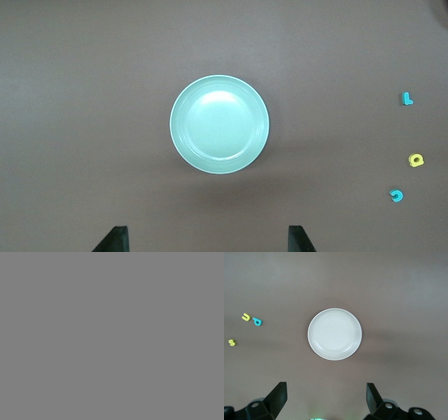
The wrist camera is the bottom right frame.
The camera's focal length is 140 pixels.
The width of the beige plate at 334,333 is 20.0cm.
